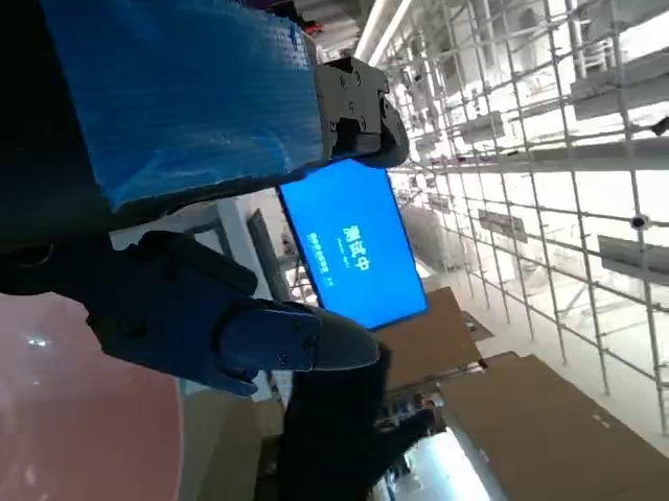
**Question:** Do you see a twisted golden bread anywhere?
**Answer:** nope

